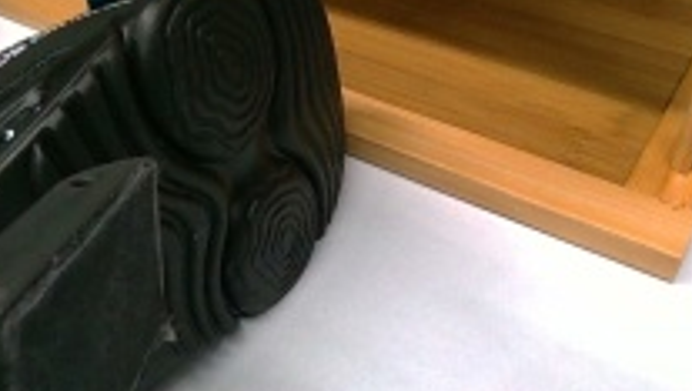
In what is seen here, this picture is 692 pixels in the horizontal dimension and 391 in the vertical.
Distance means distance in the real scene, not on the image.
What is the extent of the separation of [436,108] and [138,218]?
0.171 m

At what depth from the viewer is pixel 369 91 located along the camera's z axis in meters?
0.254

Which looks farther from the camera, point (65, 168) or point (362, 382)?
point (362, 382)

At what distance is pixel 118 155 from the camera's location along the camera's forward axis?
0.454ft

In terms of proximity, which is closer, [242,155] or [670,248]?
[242,155]

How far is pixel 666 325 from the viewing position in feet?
0.603

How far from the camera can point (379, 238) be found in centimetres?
21.0

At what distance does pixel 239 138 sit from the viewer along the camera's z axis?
16.5 cm

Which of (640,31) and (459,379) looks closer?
(459,379)

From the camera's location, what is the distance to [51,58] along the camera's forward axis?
0.146 m

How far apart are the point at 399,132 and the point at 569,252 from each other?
64 mm

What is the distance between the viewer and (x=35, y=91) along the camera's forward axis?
0.442 feet

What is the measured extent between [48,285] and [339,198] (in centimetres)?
15.8

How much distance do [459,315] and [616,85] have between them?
0.112m

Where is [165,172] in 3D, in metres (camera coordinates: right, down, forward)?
(-0.037, -0.005, 0.149)

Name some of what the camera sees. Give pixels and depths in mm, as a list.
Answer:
- three-tier bamboo shelf [526, 195]: 207 mm

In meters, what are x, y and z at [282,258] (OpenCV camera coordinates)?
(-0.016, 0.016, 0.190)

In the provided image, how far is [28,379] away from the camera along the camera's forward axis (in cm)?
6.4
